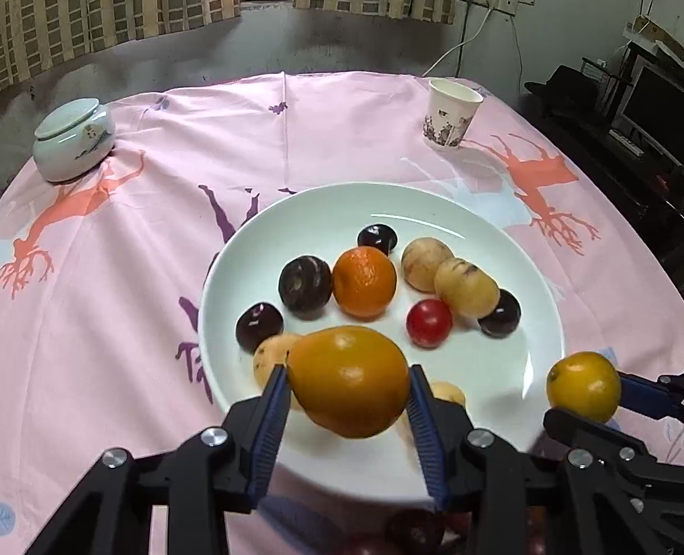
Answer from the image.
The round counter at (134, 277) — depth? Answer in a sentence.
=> The round counter at (134, 277) is at a depth of 0.254 m.
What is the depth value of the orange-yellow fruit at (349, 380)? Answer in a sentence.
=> Looking through the camera, the orange-yellow fruit at (349, 380) is about 0.098 m away.
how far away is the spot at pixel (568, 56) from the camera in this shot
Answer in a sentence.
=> The distance from the camera to the spot at pixel (568, 56) is 0.942 m.
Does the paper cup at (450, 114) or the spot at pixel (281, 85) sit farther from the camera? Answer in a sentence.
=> Comparing the paper cup at (450, 114) with the spot at pixel (281, 85), the object at greater depth is the spot at pixel (281, 85).
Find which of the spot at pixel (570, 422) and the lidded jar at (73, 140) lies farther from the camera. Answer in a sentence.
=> Depth comparison of the spot at pixel (570, 422) and the lidded jar at (73, 140): the farther is the lidded jar at (73, 140).
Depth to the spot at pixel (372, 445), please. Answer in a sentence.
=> From where the picture was taken, the spot at pixel (372, 445) is about 0.187 m away.
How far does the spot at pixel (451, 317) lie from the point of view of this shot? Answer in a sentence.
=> The spot at pixel (451, 317) lies at roughly 0.222 m from the camera.
